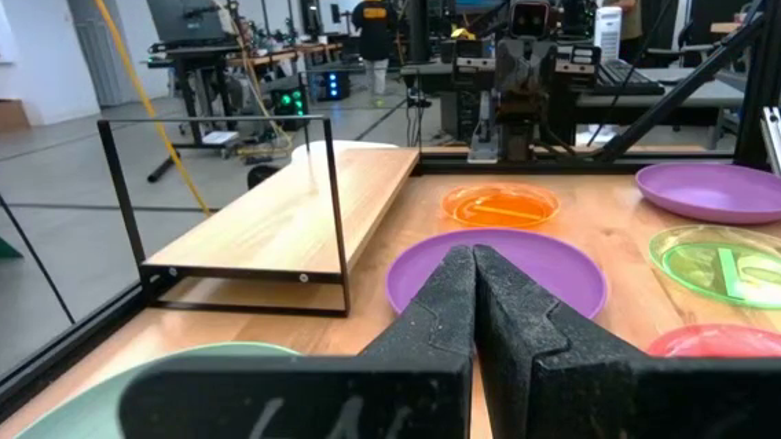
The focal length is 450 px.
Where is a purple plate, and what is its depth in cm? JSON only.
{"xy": [723, 193], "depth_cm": 62.8}
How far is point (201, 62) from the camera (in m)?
3.868
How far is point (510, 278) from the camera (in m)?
0.086
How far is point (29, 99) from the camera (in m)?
4.738
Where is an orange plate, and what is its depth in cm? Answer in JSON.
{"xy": [498, 204], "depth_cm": 62.2}
